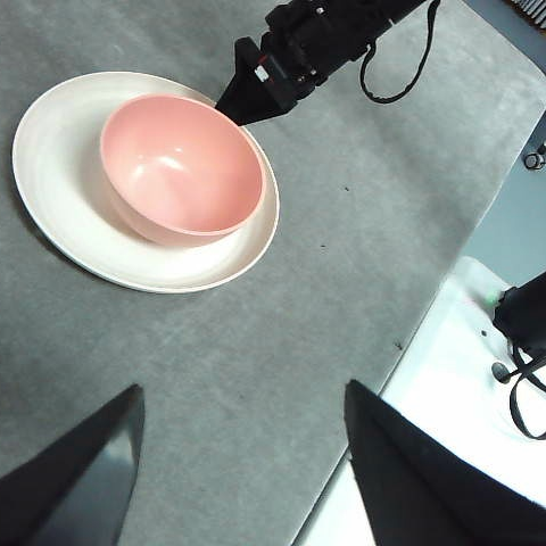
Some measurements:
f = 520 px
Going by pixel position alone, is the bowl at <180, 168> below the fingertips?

No

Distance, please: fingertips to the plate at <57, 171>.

Roughly 30.8 cm

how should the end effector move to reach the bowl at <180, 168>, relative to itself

5.5 cm to the left, 0.4 cm up and 32.0 cm forward

